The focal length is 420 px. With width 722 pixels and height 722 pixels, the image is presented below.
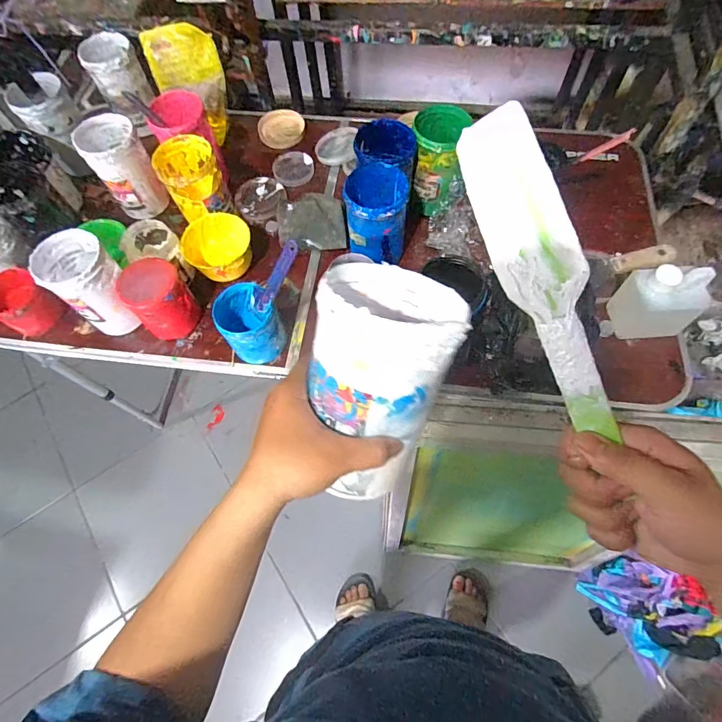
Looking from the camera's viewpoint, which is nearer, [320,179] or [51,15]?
[320,179]

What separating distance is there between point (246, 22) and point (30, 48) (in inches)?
25.43

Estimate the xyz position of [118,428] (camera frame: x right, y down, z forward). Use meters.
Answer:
(-0.996, 0.277, 1.737)

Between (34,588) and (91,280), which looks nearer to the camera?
(91,280)

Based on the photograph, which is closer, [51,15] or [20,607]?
[51,15]

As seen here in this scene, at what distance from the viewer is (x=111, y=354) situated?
0.716m

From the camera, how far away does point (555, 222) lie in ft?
0.817

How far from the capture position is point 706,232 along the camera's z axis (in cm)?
139.4

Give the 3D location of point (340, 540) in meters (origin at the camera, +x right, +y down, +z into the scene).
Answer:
(-0.062, 0.549, 1.295)

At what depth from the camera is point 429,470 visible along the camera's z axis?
74.9 cm

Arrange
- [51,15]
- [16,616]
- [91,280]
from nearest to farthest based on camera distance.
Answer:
[91,280] → [51,15] → [16,616]

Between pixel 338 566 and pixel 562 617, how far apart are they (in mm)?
622

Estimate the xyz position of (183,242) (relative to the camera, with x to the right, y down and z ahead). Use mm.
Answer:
(-301, -201, 716)

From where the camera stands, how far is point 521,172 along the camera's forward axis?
251 mm

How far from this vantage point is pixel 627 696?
3.392ft

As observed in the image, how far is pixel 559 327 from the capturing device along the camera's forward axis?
0.258m

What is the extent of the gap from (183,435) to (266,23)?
1169mm

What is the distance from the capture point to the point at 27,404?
60.46 inches

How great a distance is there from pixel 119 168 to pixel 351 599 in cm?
110.2

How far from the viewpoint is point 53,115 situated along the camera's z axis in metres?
0.763

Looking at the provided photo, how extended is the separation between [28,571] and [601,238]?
1856 mm

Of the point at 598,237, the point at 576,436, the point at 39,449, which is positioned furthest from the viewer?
the point at 39,449

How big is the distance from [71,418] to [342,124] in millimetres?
1475
